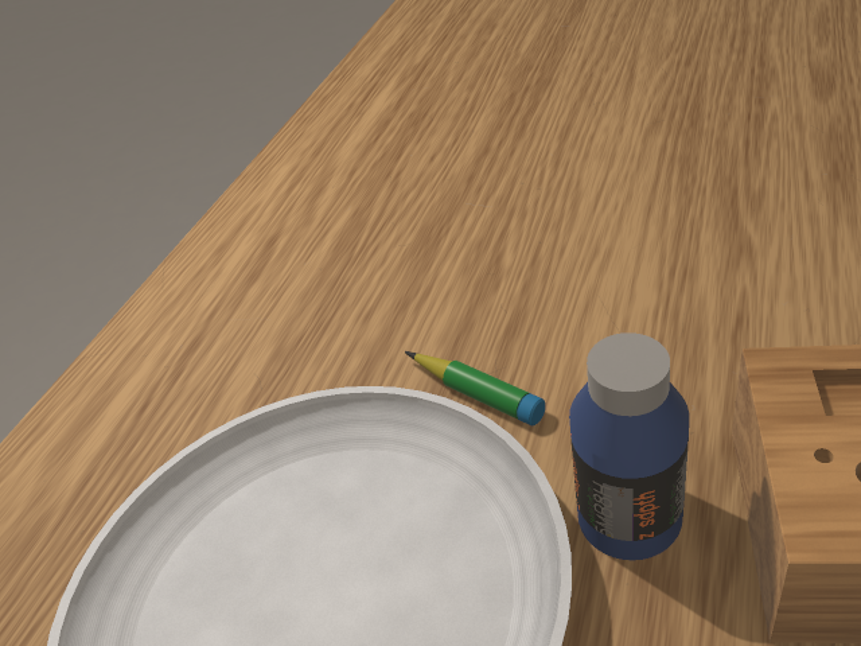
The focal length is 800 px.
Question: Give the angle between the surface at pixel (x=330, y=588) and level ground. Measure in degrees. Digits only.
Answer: 0

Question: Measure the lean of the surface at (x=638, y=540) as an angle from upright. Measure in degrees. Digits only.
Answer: 1

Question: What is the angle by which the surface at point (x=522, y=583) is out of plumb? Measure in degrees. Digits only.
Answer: 60

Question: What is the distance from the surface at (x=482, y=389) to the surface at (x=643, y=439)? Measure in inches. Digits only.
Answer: 5

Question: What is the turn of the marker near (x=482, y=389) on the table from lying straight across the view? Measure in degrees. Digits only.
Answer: 39

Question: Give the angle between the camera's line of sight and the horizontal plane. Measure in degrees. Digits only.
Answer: 41

